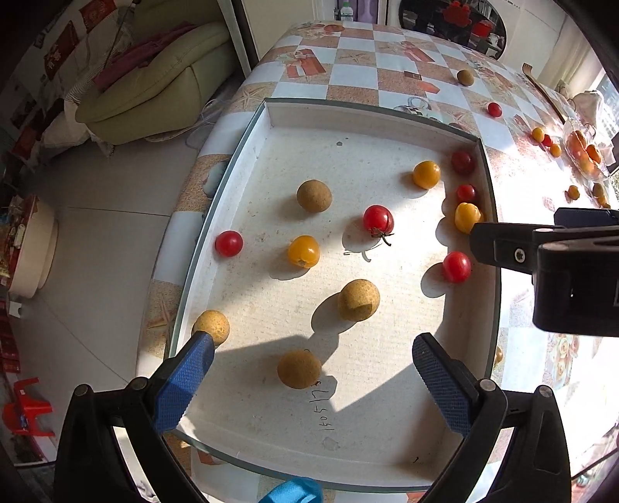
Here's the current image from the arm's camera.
Input: Quick one: depth of point column 147, row 227?
Output: 874 mm
Input: How far does point column 510, row 238 lie from the point of view of this shot?
Output: 66 mm
Input: Give me the depth of point column 134, row 283.
Output: 815 mm
Input: Could you figure out which of point column 438, row 78 and point column 275, row 407 is farther away?
Output: Point column 438, row 78
Input: Where along the depth axis is point column 214, row 382, counting from the camera?
Output: 153 mm
Input: How far are point column 266, row 344 and point column 214, row 382 from each other?
Output: 52 mm
Input: Give the depth of point column 266, row 344 relative to the camera.
Output: 158 mm
